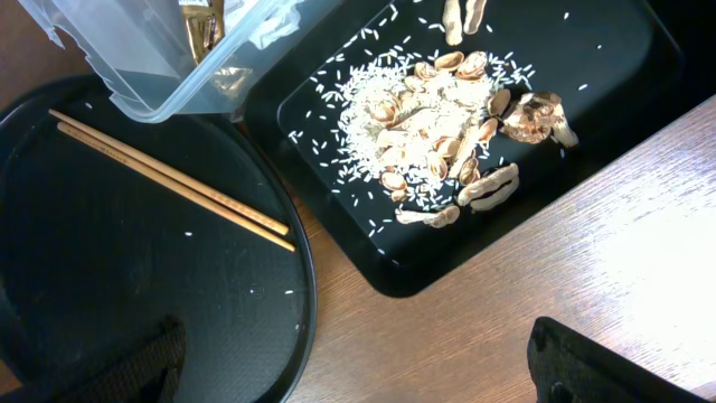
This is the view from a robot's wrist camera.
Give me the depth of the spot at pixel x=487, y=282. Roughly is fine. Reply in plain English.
In camera coordinates, the spot at pixel x=487, y=282 has a depth of 29 centimetres.
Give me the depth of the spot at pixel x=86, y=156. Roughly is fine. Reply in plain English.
In camera coordinates, the spot at pixel x=86, y=156 has a depth of 33 centimetres.
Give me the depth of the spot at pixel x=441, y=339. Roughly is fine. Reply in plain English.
In camera coordinates, the spot at pixel x=441, y=339 has a depth of 31 centimetres.
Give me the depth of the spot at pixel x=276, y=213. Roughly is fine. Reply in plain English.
In camera coordinates, the spot at pixel x=276, y=213 has a depth of 31 centimetres.
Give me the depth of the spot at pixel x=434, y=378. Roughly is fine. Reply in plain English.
In camera coordinates, the spot at pixel x=434, y=378 has a depth of 32 centimetres.
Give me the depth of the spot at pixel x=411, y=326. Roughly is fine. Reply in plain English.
In camera coordinates, the spot at pixel x=411, y=326 has a depth of 31 centimetres.
